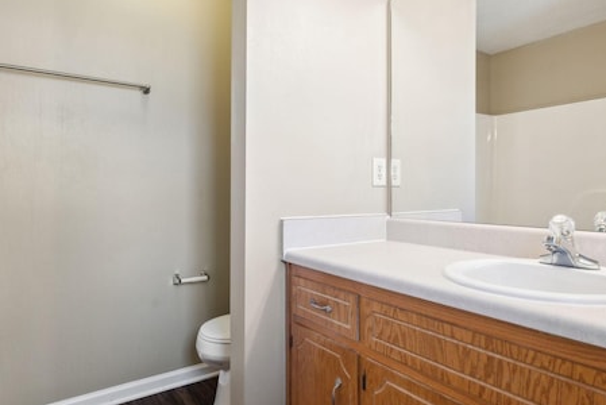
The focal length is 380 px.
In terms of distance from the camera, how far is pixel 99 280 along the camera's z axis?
2.03 metres

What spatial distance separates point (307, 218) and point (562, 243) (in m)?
0.87

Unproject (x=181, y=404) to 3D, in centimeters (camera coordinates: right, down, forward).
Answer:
(-60, 102, 201)

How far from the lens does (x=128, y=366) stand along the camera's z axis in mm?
2099

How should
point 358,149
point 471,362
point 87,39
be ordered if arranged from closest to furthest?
point 471,362 < point 358,149 < point 87,39

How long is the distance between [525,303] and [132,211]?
192cm

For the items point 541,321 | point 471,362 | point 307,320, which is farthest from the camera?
point 307,320

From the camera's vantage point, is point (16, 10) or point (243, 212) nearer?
point (243, 212)

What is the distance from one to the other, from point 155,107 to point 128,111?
138 millimetres

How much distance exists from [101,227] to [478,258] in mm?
1781

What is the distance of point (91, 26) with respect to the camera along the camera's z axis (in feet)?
6.51

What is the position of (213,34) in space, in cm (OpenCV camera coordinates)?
(-52, -100, 231)

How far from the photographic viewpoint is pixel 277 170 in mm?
1469

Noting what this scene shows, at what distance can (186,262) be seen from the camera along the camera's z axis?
89.0 inches

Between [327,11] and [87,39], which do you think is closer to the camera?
[327,11]

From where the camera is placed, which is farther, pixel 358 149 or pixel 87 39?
pixel 87 39

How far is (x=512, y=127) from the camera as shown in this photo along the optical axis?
1.36 meters

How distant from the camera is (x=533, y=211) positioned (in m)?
1.27

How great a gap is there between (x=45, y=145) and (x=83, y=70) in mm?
405

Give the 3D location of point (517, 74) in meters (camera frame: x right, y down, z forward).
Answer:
(0.79, -0.47, 1.34)

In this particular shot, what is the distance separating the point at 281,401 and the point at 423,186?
1.05 metres

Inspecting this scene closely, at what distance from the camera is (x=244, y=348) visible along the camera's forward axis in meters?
1.44

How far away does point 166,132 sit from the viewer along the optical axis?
7.20 ft
